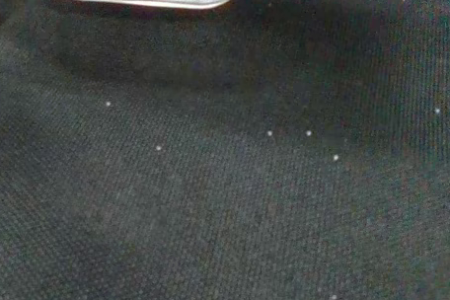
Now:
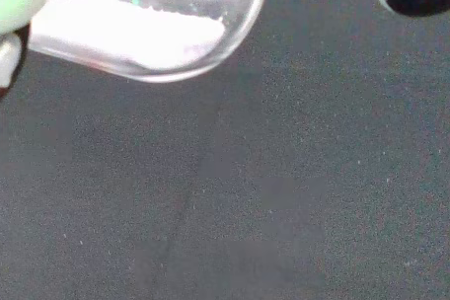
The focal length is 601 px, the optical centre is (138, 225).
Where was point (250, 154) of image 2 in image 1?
out of view
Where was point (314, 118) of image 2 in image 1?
out of view
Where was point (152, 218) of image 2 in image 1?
out of view
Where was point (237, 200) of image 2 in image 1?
out of view
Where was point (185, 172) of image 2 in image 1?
out of view
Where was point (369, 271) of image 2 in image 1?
out of view
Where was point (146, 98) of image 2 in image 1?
out of view
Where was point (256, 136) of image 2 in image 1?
out of view
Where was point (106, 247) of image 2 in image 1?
out of view
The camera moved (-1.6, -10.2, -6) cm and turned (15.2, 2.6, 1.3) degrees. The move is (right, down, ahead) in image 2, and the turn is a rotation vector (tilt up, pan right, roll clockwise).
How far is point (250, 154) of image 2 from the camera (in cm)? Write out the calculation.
Match in image 1: out of view, so can't triangulate
Depth ≈ 38.9 cm
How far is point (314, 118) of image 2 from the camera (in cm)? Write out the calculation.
Match in image 1: out of view, so can't triangulate
Depth ≈ 42.6 cm
